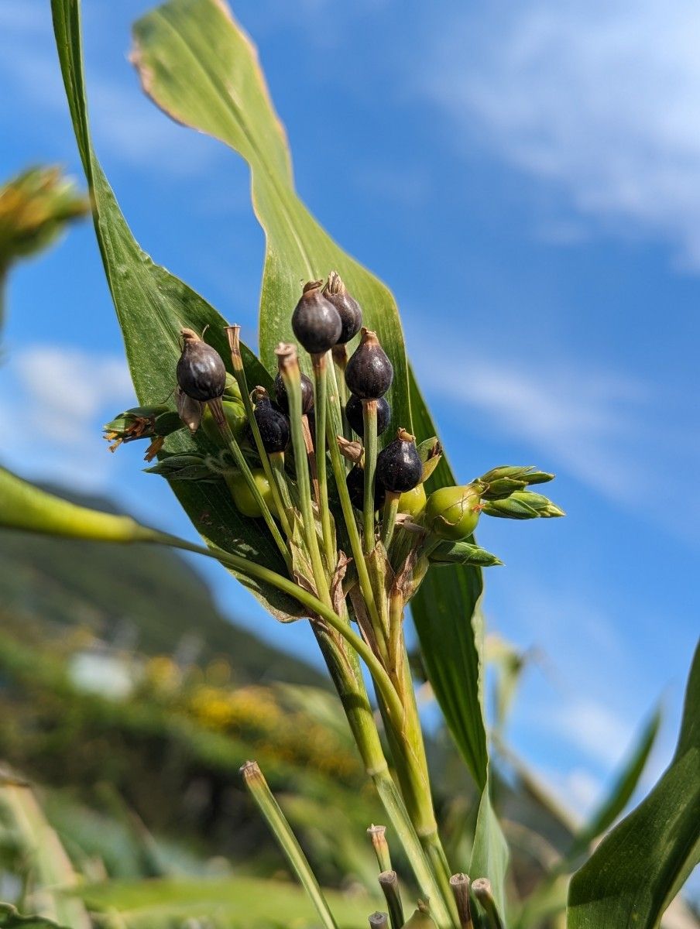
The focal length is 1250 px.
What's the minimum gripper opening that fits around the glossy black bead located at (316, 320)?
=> about 0.3 in
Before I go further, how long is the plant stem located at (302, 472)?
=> about 1.5 in
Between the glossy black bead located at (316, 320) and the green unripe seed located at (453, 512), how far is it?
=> about 1.4 in
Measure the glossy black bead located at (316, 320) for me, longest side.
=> about 0.4 in
